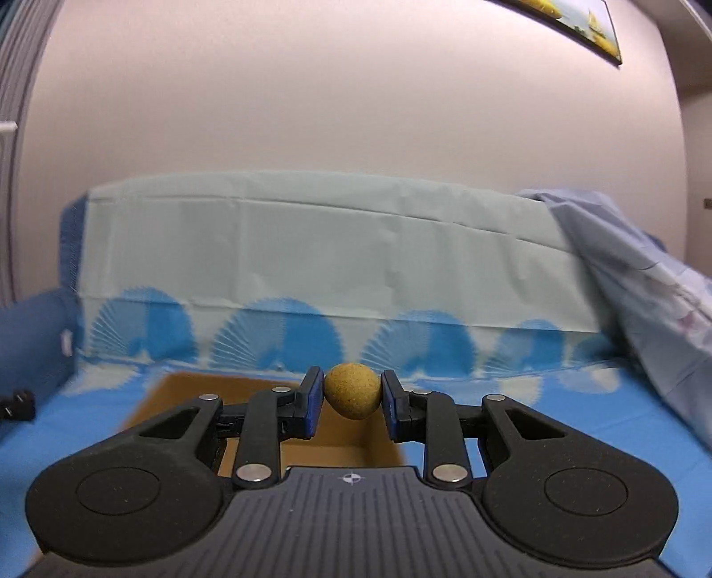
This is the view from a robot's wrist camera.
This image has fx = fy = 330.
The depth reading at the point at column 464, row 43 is 29.5 inches.
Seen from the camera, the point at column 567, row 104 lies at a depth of 32.5 inches.
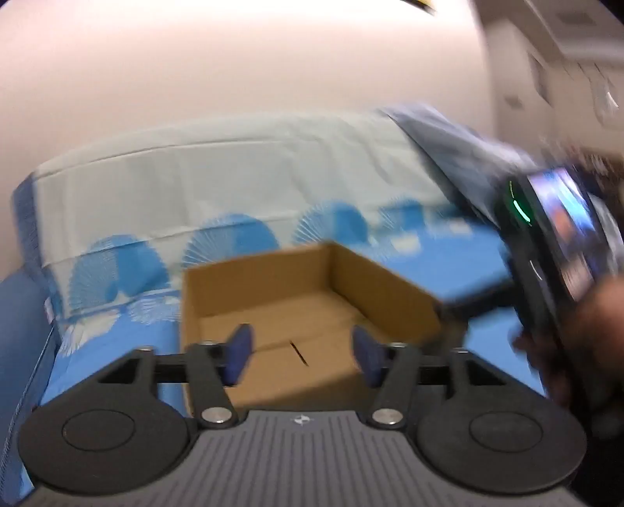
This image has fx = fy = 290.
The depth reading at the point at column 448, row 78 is 47.6 inches.
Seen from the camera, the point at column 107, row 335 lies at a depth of 20.0 inches.
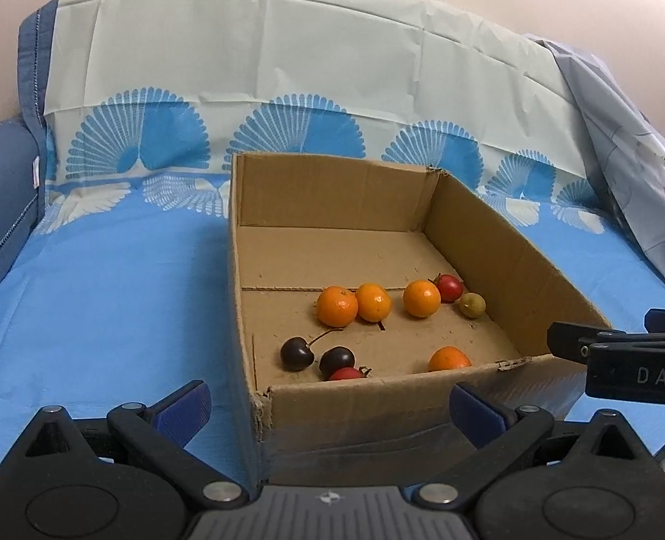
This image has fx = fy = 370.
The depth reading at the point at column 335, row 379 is 10.4 inches.
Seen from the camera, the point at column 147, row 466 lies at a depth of 2.6 inches.
